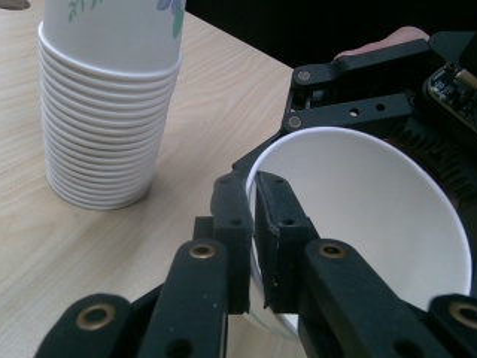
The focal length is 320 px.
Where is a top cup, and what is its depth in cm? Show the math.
Location: (118, 35)
Opposite edges: (45, 37), (181, 37)
Apparent size = 181 − 45 = 136 px
Actual size ≈ 6.2 cm
Depth = focal length × actual size / apparent size = 320 × 6.2 / 136 = 14.6 cm
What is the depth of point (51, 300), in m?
0.17
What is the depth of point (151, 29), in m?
0.14
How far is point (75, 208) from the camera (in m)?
0.21
